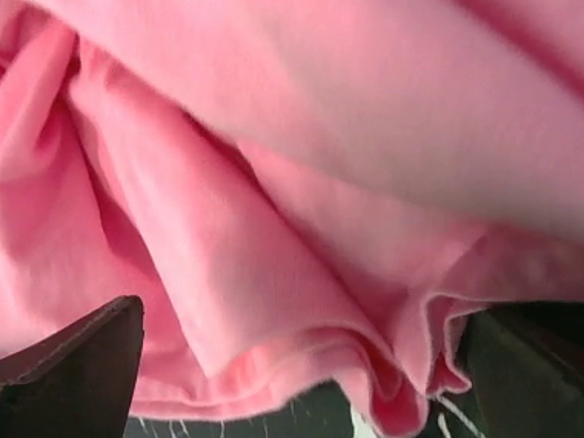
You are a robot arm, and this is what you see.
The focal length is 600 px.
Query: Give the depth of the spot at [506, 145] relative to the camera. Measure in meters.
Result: 0.087 meters
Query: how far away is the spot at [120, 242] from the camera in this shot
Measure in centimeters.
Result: 20.9 centimeters
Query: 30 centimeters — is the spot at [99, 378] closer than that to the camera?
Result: yes
